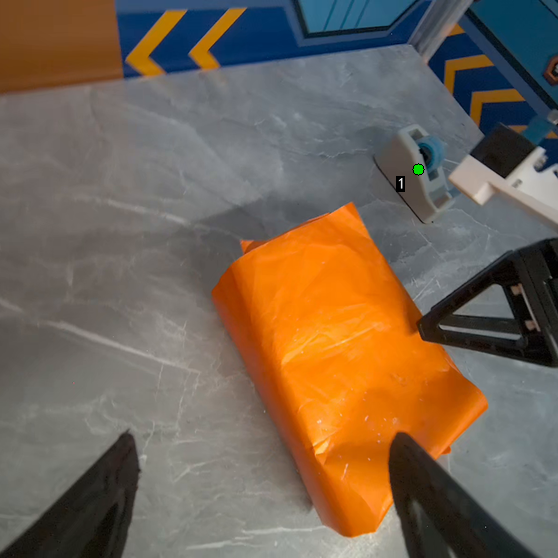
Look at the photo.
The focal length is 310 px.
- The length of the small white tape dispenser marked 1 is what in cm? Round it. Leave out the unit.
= 11
